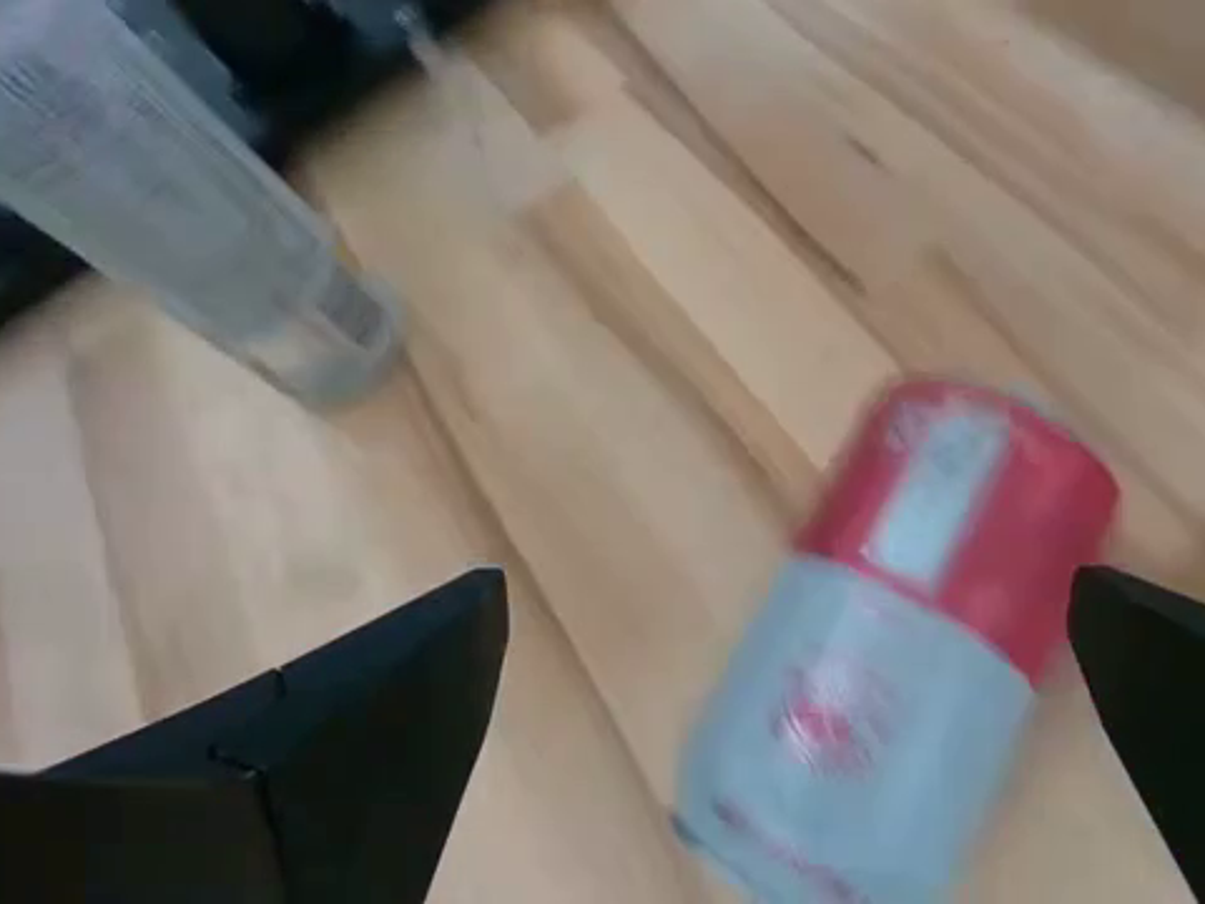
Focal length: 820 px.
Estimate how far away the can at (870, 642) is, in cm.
17.5
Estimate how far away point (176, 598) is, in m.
0.292
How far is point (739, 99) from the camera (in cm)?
32.9
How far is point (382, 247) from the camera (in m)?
0.342
